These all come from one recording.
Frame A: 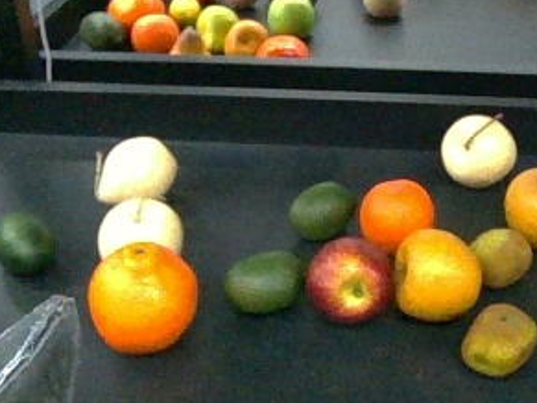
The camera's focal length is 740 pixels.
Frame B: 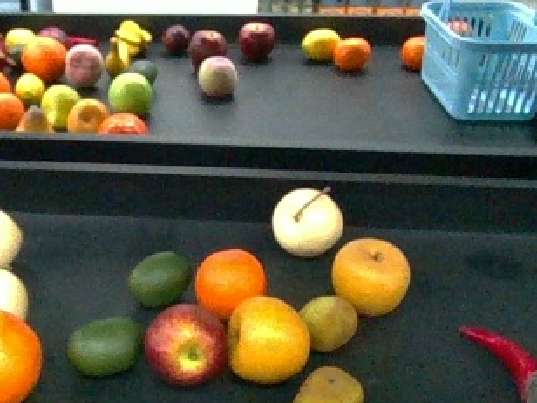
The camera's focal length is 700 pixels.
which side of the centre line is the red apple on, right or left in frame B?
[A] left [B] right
[A]
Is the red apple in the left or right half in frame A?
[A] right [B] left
[A]
